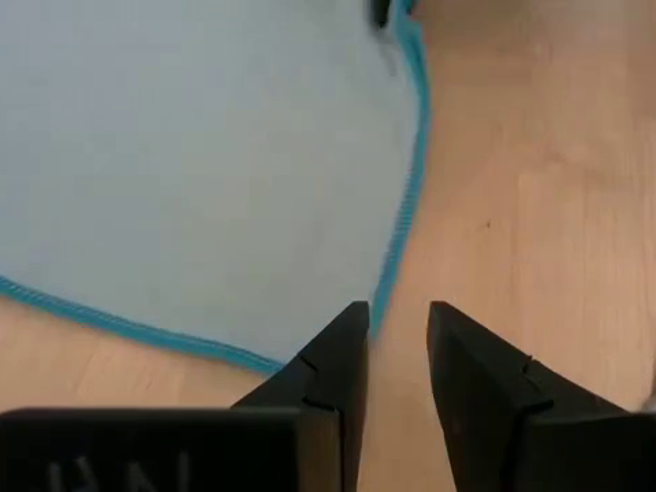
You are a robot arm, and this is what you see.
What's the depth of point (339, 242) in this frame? 171 mm
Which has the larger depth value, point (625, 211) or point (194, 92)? Point (194, 92)
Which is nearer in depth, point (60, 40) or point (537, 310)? Point (537, 310)
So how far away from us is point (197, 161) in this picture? 189 mm
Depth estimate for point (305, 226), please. 174 mm
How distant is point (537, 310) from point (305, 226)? 93 mm
